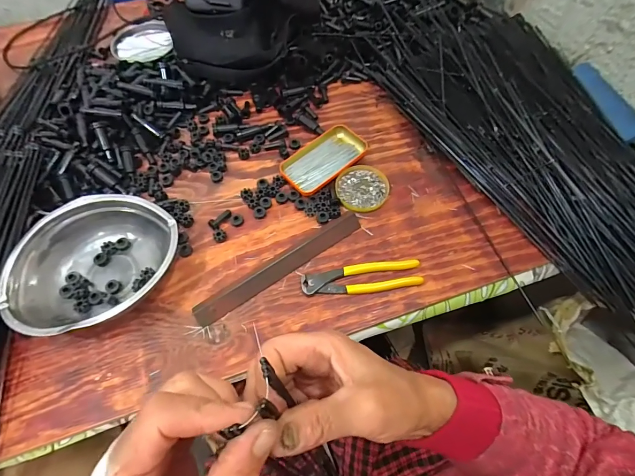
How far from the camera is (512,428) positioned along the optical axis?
10.69 inches

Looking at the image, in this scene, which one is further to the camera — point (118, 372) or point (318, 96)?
point (318, 96)

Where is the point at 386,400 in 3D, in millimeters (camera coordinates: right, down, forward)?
(42, 98, 209)

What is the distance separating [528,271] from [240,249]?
0.43 metres

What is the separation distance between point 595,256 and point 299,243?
0.42 metres

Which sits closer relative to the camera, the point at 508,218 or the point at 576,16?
the point at 508,218

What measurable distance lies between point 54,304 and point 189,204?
227 millimetres

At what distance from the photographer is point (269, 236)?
529 mm

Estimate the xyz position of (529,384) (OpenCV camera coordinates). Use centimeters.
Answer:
(45.5, 31.5, 74.2)

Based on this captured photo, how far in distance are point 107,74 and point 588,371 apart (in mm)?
1001

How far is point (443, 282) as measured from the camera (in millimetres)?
487

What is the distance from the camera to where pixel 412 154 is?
0.60 meters

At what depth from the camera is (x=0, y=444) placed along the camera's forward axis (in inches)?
15.93

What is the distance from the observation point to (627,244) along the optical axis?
0.49 meters

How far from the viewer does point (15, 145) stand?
55.5 centimetres

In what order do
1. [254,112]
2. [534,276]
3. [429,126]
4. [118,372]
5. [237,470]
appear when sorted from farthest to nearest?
[254,112] → [429,126] → [534,276] → [118,372] → [237,470]

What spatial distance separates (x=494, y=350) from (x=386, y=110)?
0.73m

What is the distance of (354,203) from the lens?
1.794ft

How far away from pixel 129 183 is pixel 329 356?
0.49 metres

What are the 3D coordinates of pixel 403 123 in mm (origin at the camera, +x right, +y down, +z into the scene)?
(159, -211, 636)

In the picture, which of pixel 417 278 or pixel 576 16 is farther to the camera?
pixel 576 16

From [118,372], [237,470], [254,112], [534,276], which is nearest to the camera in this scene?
[237,470]

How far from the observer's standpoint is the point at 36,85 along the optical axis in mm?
698
